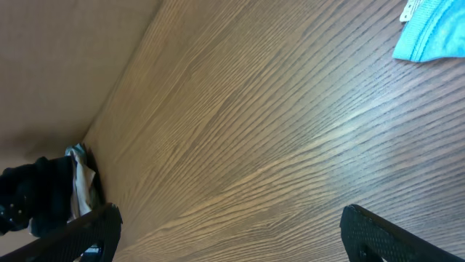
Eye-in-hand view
### Operator check: the blue garment seen at (431, 40) left or right of TCP?
Easy: right.

### If the end effector travels 20 cm straight along where it's pointed, does it stop short of the blue garment seen at (431, 40)? (Y/N)
N

